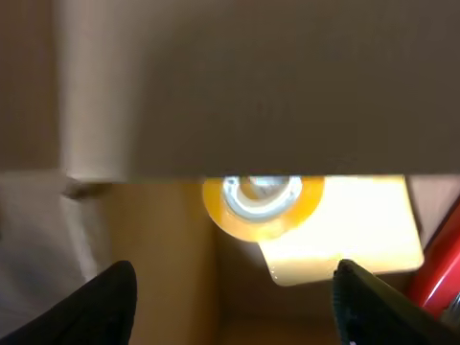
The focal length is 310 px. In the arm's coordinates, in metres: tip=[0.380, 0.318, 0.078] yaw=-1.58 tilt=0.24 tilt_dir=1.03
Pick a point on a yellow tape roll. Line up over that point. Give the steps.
Yellow tape roll: pixel (250, 230)
Going straight down, the gripper lands at: (258, 206)
Error right in the image ~ -0.003 m
Error up in the image ~ -0.011 m
Image right, in the arm's axes = (cos(yaw), sin(yaw)) = (cos(-1.58), sin(-1.58)) = (-0.009, -1.000)
Image up, in the arm's axes = (-sin(yaw), cos(yaw)) = (1.000, -0.009)
Move = error right * image right + error up * image up = -0.003 * (-0.009, -1.000) + (-0.011) * (1.000, -0.009) = (-0.011, 0.003) m
Goal = tip + move = (0.380, 0.318) + (-0.011, 0.003) = (0.369, 0.321) m
Length of the move = sqrt((-0.011)**2 + 0.003**2) = 0.011 m
Lined up already (within 0.02 m)? 0.011 < 0.02, so yes
